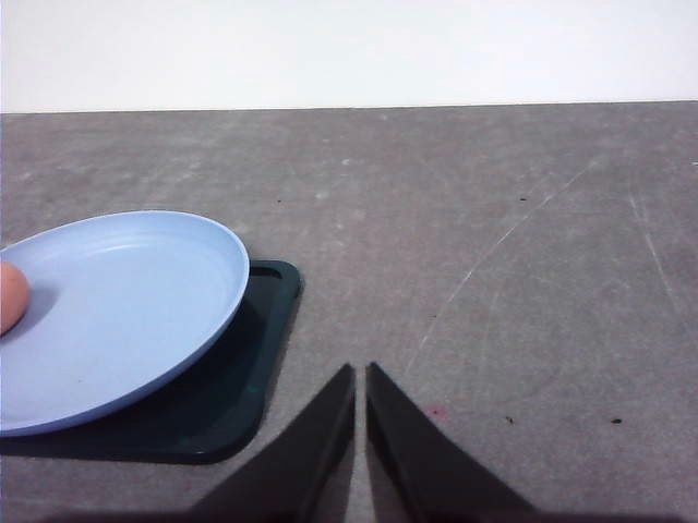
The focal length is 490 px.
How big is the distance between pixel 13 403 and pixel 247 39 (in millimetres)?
531

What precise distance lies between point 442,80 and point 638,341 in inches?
18.53

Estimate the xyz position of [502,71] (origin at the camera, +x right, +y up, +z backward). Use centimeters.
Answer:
(18.9, 24.9, -65.2)

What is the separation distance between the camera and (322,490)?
0.070 metres

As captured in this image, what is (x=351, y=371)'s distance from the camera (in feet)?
0.400

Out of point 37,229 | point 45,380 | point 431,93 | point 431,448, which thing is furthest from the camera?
point 431,93

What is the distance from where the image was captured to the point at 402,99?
67.9cm

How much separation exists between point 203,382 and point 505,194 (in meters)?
0.317

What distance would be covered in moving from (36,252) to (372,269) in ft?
0.789

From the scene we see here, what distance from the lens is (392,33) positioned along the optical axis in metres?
0.633

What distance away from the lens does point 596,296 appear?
0.330 meters

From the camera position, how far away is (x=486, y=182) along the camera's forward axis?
48.2cm

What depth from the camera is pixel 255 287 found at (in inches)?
13.51

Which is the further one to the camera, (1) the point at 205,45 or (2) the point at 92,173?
(1) the point at 205,45

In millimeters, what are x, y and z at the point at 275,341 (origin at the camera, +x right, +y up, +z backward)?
(-50, -49, -294)

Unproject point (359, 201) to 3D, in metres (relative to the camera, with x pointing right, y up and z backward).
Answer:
(0.001, 0.055, -0.458)

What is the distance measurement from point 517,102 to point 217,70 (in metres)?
0.408

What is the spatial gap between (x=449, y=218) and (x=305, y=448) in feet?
1.181

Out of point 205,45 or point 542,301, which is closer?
point 542,301

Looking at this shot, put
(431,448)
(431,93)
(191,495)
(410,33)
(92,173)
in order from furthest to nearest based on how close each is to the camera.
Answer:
(431,93), (410,33), (92,173), (191,495), (431,448)

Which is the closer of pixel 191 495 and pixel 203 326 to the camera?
pixel 191 495

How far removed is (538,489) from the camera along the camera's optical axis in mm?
220

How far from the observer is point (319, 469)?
0.075 metres
